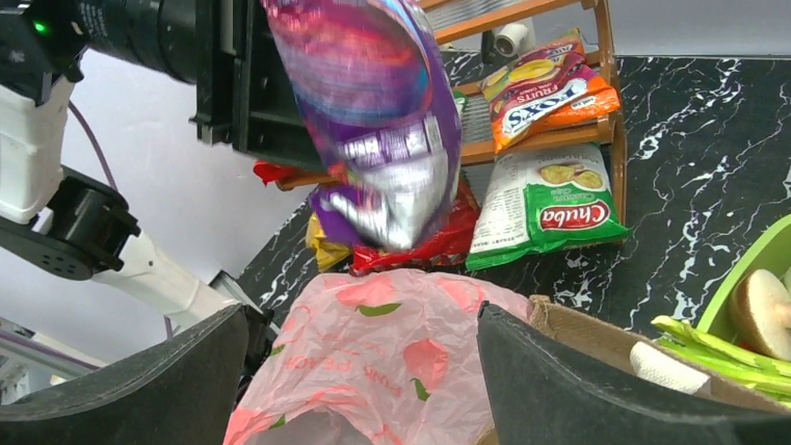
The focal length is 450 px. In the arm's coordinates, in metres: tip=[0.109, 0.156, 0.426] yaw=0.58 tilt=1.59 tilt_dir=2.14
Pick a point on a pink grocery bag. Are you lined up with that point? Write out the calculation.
Pink grocery bag: at (364, 410)
Spot straight below the gripper: below the image
Error right in the image ≈ -0.184 m
Error up in the image ≈ 0.118 m
Image right, in the arm's axes = (cos(yaw), sin(yaw)) = (cos(0.58), sin(0.58)) = (0.836, 0.548)
Image up, in the arm's axes = (-sin(yaw), cos(yaw)) = (-0.548, 0.836)
Move = error right × image right + error up × image up = -0.184 × (0.836, 0.548) + 0.118 × (-0.548, 0.836) = (-0.218, -0.002) m
Goal = tip + move = (0.109, 0.156) + (-0.218, -0.002) = (-0.109, 0.154) m
Distance to move = √((-0.218)² + (-0.002)²) = 0.218 m
Lined up (within 0.02 m)? 0.218 ≥ 0.02, so no
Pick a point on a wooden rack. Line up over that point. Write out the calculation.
Wooden rack: at (606, 132)
Spot straight below the gripper: below the image
Error right in the image ≈ 0.152 m
Error up in the image ≈ 0.319 m
Image right, in the arm's axes = (cos(yaw), sin(yaw)) = (cos(0.58), sin(0.58)) = (0.836, 0.548)
Image up, in the arm's axes = (-sin(yaw), cos(yaw)) = (-0.548, 0.836)
Move = error right × image right + error up × image up = 0.152 × (0.836, 0.548) + 0.319 × (-0.548, 0.836) = (-0.048, 0.350) m
Goal = tip + move = (0.109, 0.156) + (-0.048, 0.350) = (0.061, 0.506) m
Distance to move = √((-0.048)² + 0.350²) = 0.353 m
Already lined up (within 0.02 m)? 0.353 ≥ 0.02, so no
